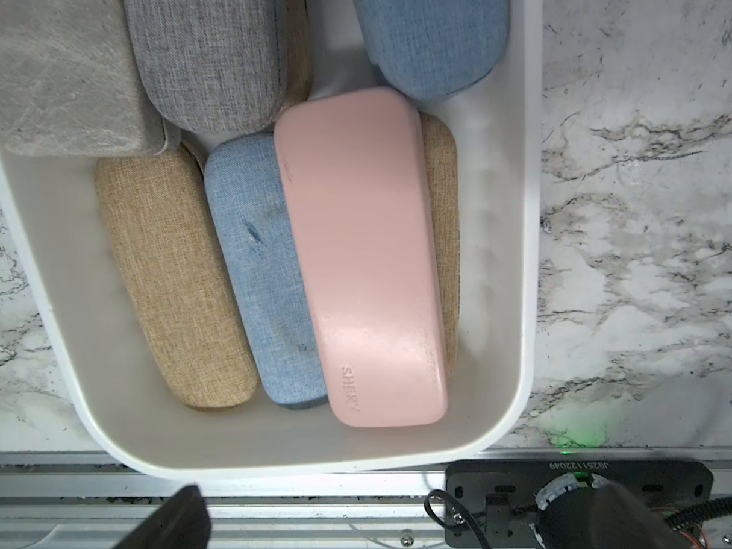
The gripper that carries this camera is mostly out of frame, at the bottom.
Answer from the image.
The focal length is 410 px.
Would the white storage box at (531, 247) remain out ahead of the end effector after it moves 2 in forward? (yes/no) Yes.
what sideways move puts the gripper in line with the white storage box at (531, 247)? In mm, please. 61 to the right
